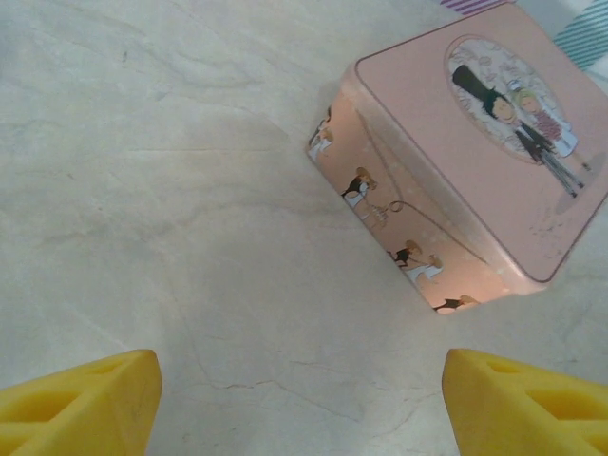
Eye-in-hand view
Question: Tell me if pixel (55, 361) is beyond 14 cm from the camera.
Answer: yes

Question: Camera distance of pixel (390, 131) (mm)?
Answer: 225 mm or so.

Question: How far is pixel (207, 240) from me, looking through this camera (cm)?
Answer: It's roughly 24.1 cm from the lens.

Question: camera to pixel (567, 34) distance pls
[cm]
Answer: It's roughly 51.2 cm from the lens.

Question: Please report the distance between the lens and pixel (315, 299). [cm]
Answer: It's about 25.1 cm away.

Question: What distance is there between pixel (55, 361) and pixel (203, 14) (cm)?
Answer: My estimate is 29.0 cm.

